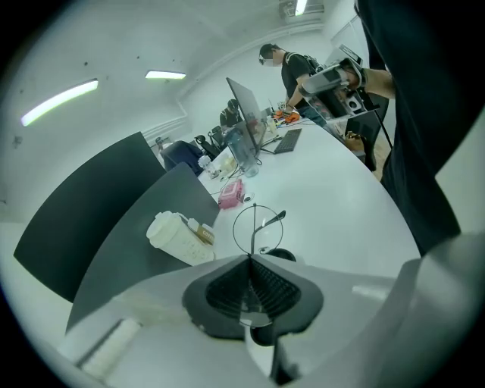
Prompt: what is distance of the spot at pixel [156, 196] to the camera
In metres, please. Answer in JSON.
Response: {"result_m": 0.259}

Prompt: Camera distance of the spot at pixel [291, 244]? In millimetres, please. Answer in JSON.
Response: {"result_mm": 256}

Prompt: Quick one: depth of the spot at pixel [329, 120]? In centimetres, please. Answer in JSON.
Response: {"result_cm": 19.4}

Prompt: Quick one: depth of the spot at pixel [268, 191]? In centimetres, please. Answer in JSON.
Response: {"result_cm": 45.4}

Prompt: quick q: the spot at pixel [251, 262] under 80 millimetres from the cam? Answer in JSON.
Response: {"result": false}

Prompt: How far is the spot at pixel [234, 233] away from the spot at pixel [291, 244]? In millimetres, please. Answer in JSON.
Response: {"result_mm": 186}

